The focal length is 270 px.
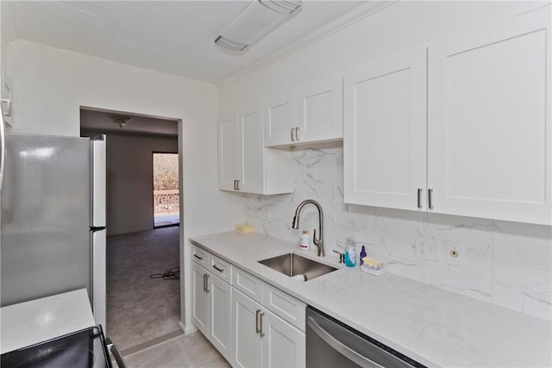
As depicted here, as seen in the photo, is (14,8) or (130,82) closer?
(14,8)

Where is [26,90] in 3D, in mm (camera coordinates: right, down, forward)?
(-1726, -650, 1899)

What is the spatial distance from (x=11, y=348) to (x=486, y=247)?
206cm

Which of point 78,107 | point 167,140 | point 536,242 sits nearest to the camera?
point 536,242

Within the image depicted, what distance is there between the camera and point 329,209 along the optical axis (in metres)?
2.05

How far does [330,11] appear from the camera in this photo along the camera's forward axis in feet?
5.30

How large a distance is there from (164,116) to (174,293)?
2267 millimetres

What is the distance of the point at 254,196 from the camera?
2879mm

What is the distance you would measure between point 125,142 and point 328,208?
20.8 feet

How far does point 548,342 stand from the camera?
100cm

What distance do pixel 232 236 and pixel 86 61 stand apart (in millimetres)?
1893

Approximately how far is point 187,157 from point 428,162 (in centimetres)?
212

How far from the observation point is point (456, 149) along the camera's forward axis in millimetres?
1151

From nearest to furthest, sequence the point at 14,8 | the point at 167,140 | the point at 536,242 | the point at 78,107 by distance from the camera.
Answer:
the point at 536,242 → the point at 14,8 → the point at 78,107 → the point at 167,140

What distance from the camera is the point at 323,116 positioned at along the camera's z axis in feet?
5.60

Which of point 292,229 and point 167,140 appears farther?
point 167,140

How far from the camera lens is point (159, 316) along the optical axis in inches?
116

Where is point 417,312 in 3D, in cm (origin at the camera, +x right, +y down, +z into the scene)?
(62, 57, 122)

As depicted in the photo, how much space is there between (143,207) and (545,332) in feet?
24.8

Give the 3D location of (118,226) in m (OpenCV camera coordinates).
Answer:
(-3.86, 1.04, 6.73)

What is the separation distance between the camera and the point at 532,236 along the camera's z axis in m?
1.16

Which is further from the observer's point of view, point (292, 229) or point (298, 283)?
point (292, 229)

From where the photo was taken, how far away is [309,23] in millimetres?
1742
